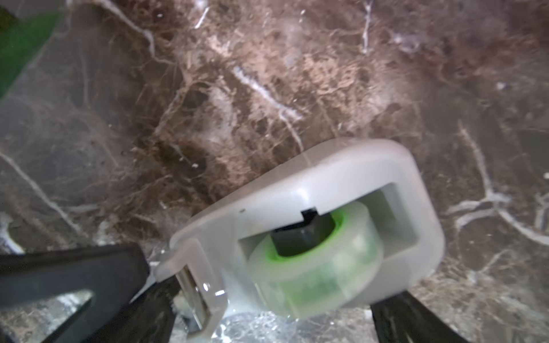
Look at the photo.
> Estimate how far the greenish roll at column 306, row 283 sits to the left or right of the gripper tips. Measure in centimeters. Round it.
right by 1 centimeter
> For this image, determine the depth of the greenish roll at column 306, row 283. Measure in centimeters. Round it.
about 6 centimeters
